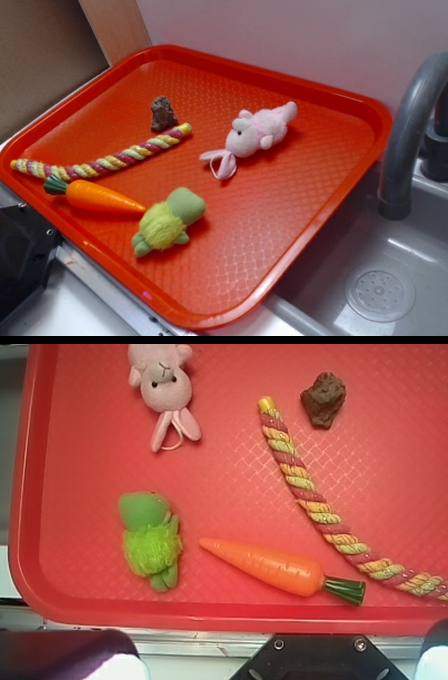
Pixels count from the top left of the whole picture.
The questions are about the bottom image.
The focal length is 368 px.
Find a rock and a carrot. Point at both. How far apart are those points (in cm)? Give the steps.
Rock: at (325, 399), depth ≈ 28.8 cm
Carrot: at (275, 568), depth ≈ 28.6 cm
Offset in the image plane ≈ 13.8 cm
Depth offset = 28.8 − 28.6 = 0.2 cm
Total distance = √(offset in the image plane² + depth offset²) = √(13.8² + 0.2²) = 13.8 cm
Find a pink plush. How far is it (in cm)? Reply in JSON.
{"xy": [162, 379], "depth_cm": 28.6}
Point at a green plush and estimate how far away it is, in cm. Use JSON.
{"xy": [149, 541], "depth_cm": 28.3}
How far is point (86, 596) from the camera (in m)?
0.31
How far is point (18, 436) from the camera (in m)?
0.31
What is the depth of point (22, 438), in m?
0.30
